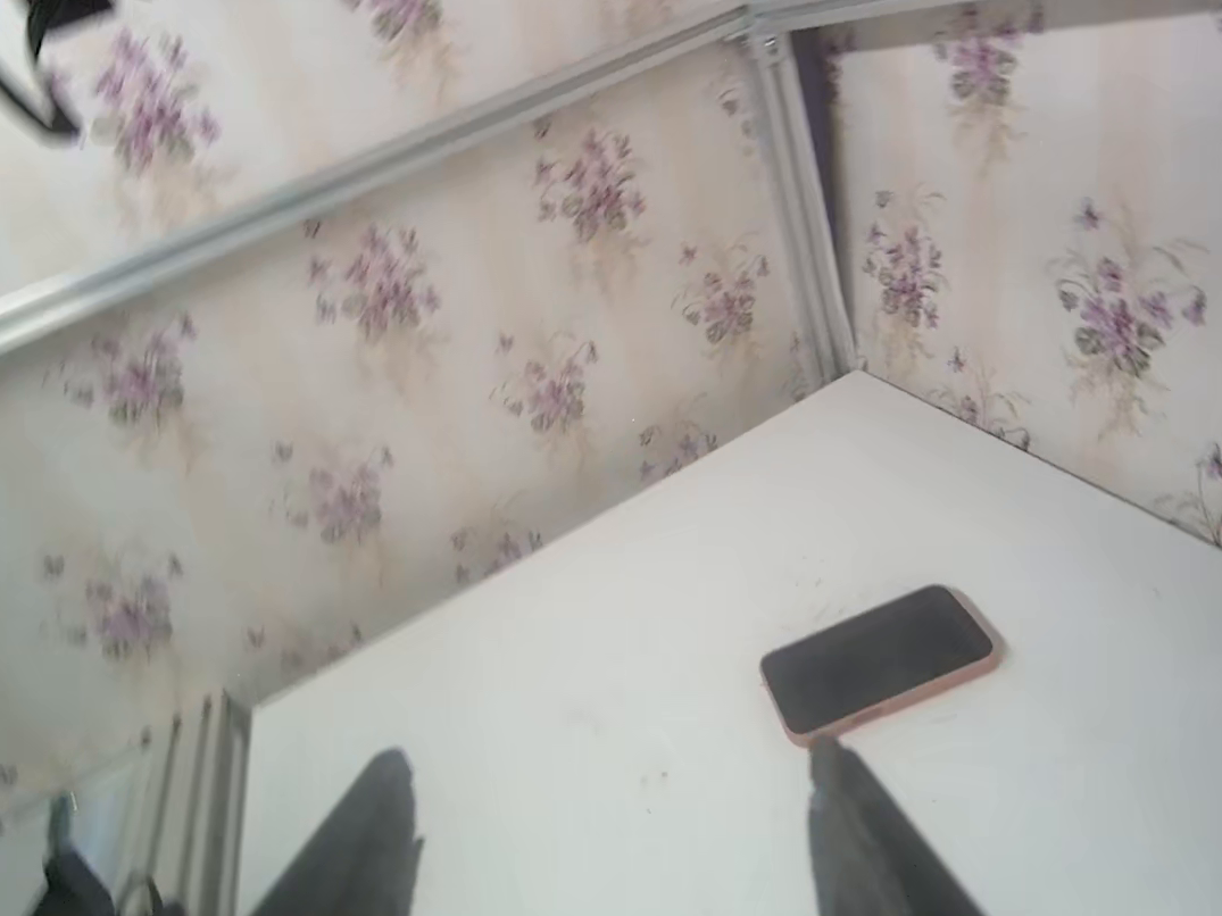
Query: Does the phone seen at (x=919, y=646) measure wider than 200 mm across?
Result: nope
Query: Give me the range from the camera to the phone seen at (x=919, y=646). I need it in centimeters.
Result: 52.7 cm
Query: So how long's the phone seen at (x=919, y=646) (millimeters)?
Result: 152 mm
